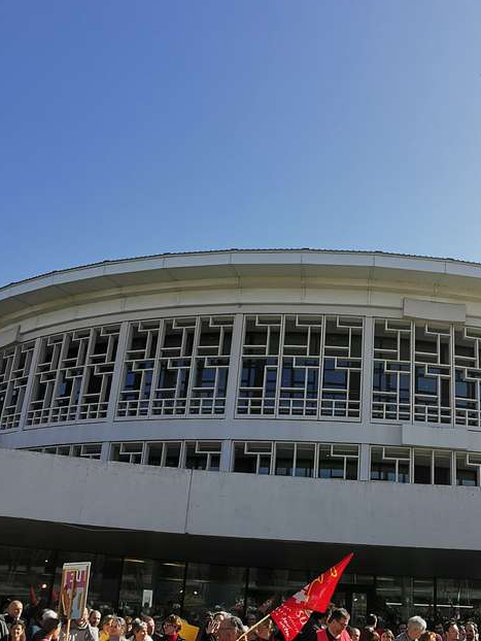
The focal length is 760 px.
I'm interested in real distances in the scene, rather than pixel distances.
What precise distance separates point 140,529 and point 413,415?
10.1 metres

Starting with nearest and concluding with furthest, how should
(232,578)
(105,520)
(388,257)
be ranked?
(105,520), (232,578), (388,257)

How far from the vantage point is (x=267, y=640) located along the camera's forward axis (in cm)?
978

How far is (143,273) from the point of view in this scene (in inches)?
1016

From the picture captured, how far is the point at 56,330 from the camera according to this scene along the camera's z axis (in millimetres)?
27891

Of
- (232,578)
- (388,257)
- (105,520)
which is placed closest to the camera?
(105,520)

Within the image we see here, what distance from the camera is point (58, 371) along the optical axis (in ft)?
87.7

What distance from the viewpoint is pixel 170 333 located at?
26.2 m

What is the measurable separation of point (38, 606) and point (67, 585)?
2166 mm

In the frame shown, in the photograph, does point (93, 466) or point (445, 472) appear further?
point (445, 472)

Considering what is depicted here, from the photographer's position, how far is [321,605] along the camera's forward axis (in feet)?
30.0

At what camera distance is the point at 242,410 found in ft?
77.1

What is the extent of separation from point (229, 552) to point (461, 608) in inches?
267

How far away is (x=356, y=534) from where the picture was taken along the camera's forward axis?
16003 mm

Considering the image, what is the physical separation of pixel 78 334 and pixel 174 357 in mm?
4149

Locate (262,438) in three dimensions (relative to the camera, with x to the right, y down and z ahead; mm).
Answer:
(673, 3592, 22838)

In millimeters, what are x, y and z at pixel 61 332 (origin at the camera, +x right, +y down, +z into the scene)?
(-6137, 500, 27696)

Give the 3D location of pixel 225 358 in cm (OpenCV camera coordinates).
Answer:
(-45, 126, 2473)

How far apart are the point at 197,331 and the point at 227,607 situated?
889 cm

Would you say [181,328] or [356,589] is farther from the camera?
[181,328]

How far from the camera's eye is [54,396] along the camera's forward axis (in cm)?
2635

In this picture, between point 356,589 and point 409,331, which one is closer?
point 356,589

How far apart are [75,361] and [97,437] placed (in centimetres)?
349
